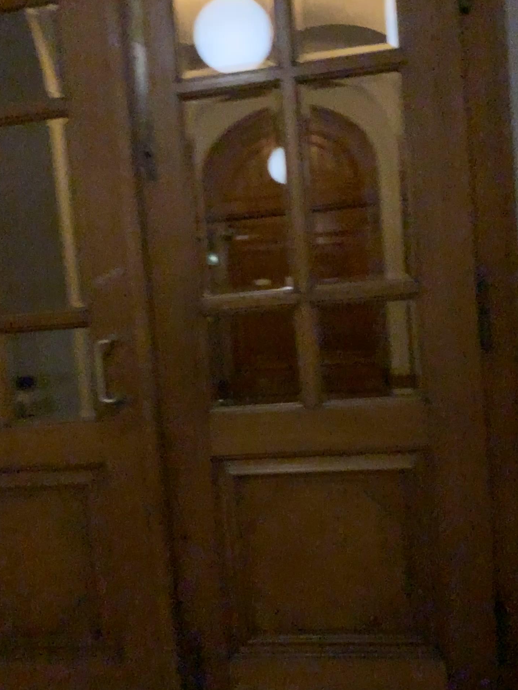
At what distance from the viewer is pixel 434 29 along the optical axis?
1.74 m

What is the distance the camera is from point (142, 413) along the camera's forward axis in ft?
6.52

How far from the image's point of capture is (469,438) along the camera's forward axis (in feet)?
6.00

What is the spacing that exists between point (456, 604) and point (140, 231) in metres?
1.59

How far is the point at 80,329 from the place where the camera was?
1929 mm

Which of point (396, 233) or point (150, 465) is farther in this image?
point (150, 465)

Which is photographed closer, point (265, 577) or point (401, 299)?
point (401, 299)

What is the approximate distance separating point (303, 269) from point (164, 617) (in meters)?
1.26

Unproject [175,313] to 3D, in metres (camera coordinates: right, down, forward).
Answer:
(-0.27, -0.11, 1.92)

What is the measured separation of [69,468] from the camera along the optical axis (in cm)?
206

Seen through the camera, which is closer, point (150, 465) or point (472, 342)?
point (472, 342)

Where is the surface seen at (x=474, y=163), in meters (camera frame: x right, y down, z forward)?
(0.66, -0.56, 1.78)

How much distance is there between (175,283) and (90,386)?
440 millimetres

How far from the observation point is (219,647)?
2.00 m

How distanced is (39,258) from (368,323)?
1166 millimetres

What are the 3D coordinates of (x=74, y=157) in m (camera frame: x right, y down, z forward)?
(-0.60, -0.61, 1.89)

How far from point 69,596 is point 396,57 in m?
2.08

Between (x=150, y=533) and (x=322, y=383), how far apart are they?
775 millimetres

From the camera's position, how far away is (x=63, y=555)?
206cm

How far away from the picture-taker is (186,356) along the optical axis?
1.95 meters

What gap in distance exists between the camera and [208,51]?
1851 millimetres
